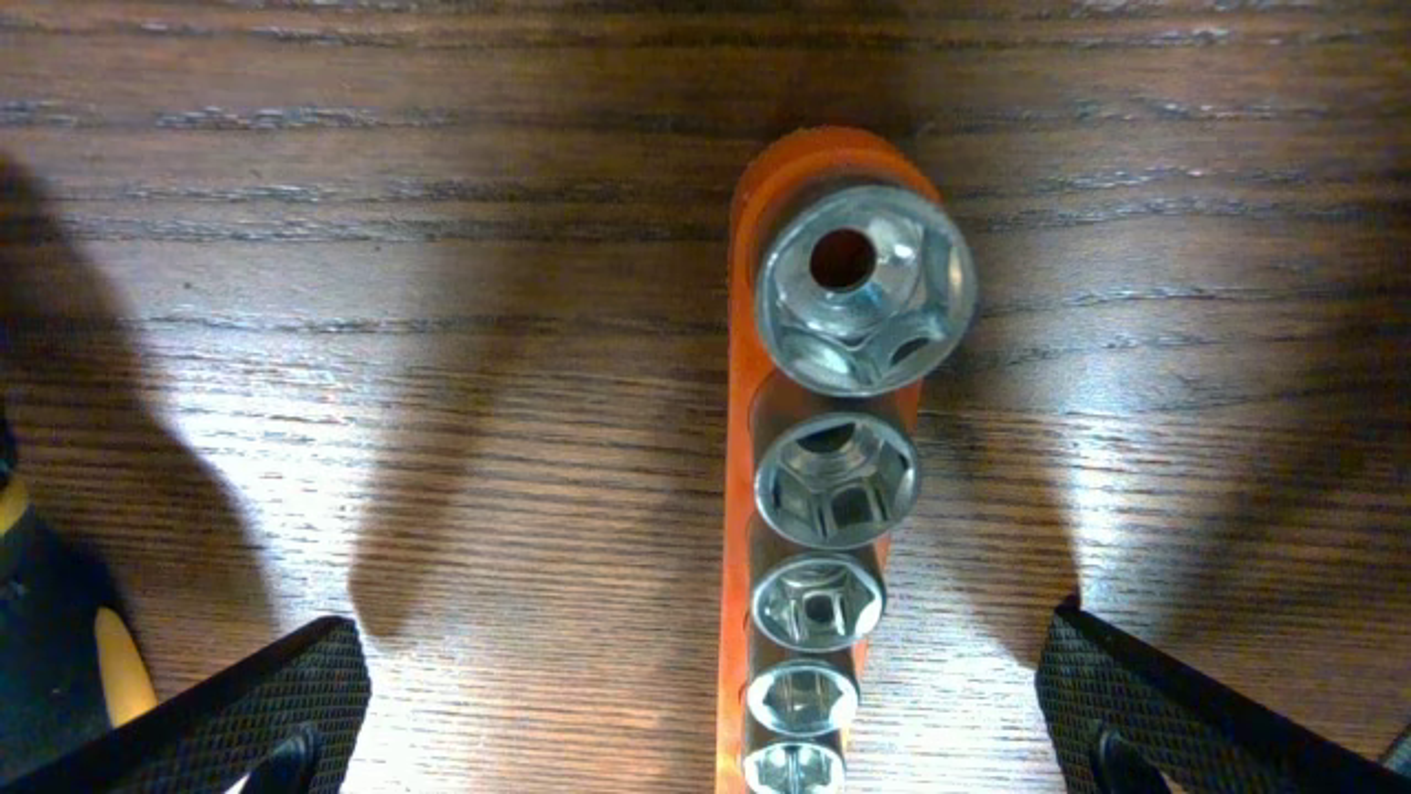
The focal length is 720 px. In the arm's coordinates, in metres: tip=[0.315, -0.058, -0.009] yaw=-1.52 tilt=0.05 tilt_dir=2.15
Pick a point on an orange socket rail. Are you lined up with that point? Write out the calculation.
Orange socket rail: at (830, 153)
Spot straight below the gripper: (701, 635)
Gap right in the image ~ 0.010 m
Gap up in the image ~ 0.065 m
Image right, in the arm's axes = (cos(yaw), sin(yaw)) = (cos(-1.52), sin(-1.52)) = (0.051, -0.999)
Image up, in the arm's axes = (-sin(yaw), cos(yaw)) = (0.999, 0.051)
Move = gap right * image right + gap up * image up = 0.010 * (0.051, -0.999) + 0.065 * (0.999, 0.051) = (0.065, -0.007) m
Target = tip + move = (0.315, -0.058) + (0.065, -0.007) = (0.380, -0.065) m
Distance to move = sqrt(0.065**2 + (-0.007)**2) = 0.065 m
Lined up (within 0.02 m)? 0.065 >= 0.02, so no
